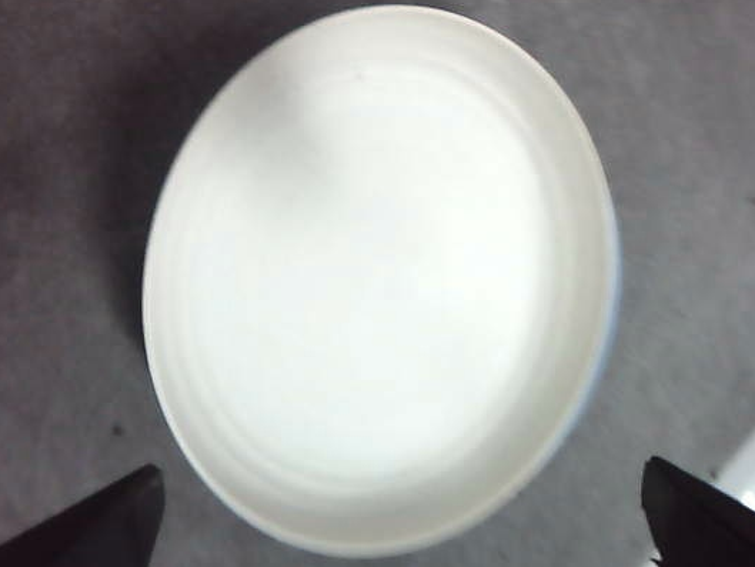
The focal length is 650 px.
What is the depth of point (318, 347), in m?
0.263
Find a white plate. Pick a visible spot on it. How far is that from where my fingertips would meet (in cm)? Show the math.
Where the fingertips would meet: at (411, 479), depth ≈ 12.3 cm
White plate: at (374, 266), depth ≈ 26.8 cm
Ahead = object depth - fingertip depth = 26.8 - 12.3 = 14.5 cm
Right of the fingertips ≈ -1.4 cm
Down from the fingertips ≈ -5.3 cm
Total distance = √(ahead² + right² + down²) = √(14.5² + (-1.4)² + (-5.3)²) = 15.5 cm
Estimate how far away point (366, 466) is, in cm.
28.1
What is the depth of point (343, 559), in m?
0.286
